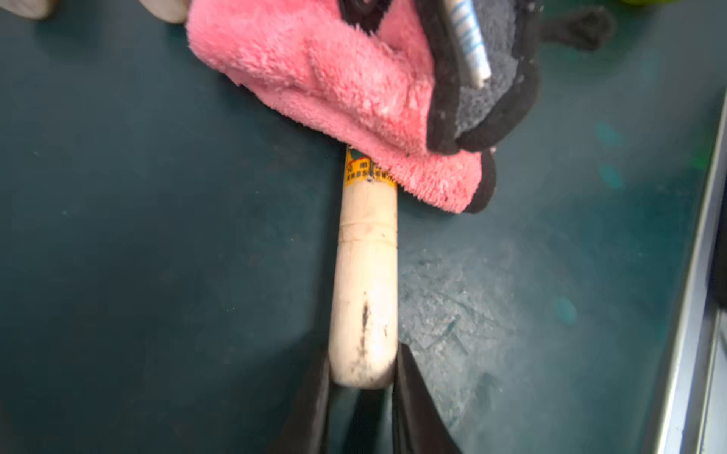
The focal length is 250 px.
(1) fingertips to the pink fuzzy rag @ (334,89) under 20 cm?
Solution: Yes
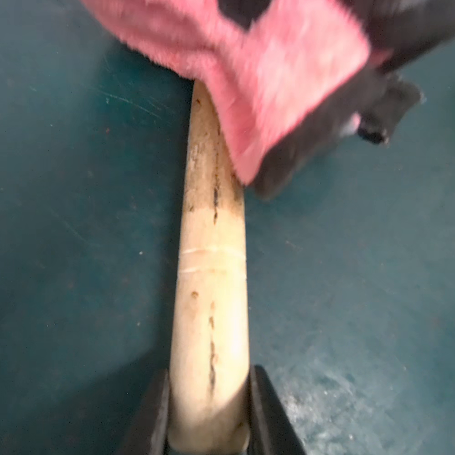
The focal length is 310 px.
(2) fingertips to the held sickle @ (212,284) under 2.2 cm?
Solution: No
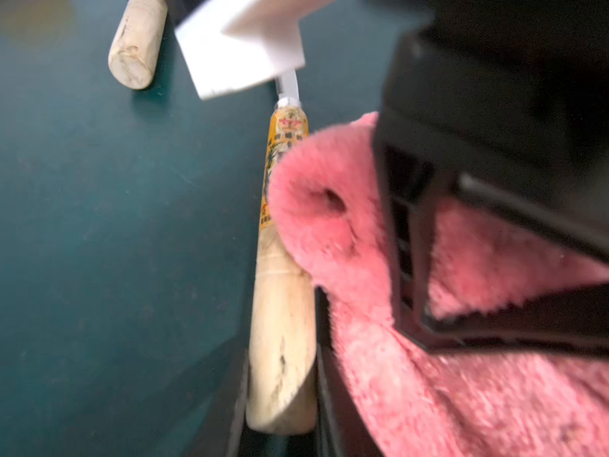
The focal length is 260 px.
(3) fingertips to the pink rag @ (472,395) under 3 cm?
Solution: No
